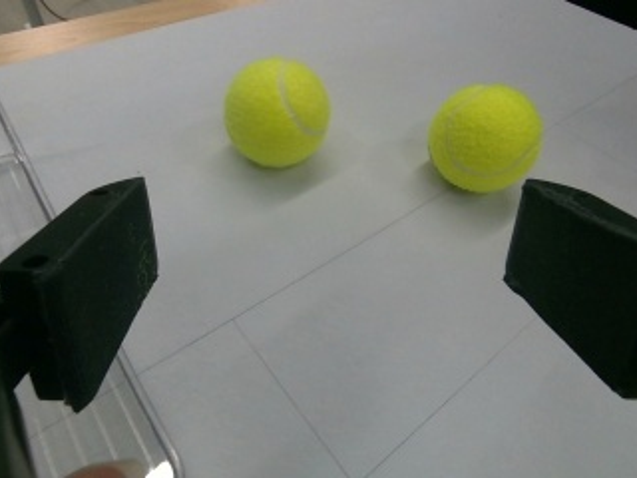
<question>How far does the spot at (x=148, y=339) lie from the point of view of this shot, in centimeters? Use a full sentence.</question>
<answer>The spot at (x=148, y=339) appears at a camera distance of 20.1 cm.</answer>
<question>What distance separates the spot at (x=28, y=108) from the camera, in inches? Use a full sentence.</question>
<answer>Seen from the camera, the spot at (x=28, y=108) lies at a depth of 12.0 in.</answer>
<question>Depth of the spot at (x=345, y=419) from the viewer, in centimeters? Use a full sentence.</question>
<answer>The camera is separated from the spot at (x=345, y=419) by 18.8 cm.</answer>
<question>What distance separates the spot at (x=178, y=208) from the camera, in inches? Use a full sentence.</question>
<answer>The spot at (x=178, y=208) sits 10.1 in from the camera.</answer>
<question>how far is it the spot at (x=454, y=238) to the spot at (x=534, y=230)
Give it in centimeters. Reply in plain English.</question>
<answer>Straight-line distance, the spot at (x=454, y=238) to the spot at (x=534, y=230): 17.7 cm.</answer>
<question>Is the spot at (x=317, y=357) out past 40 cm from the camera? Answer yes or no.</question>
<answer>No</answer>
